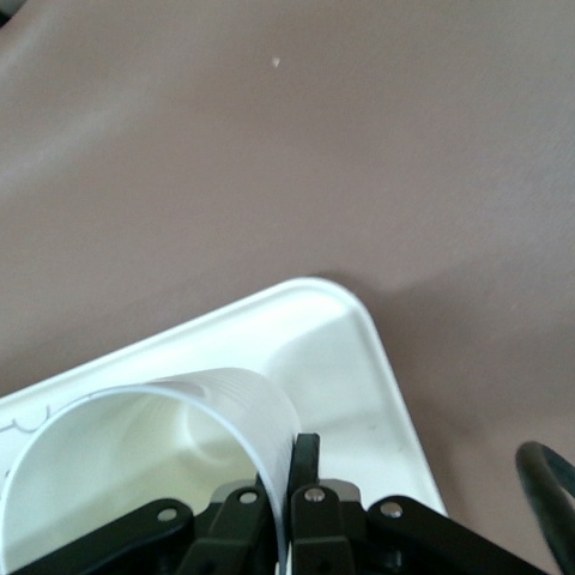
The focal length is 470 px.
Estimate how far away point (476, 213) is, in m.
0.213
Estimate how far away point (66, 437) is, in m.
0.128
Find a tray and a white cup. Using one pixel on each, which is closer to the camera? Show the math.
Tray: at (302, 332), depth ~ 23.0 cm
White cup: at (129, 446), depth ~ 15.4 cm
Comparison: 15.4 < 23.0
Answer: white cup
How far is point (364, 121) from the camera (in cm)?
22.3
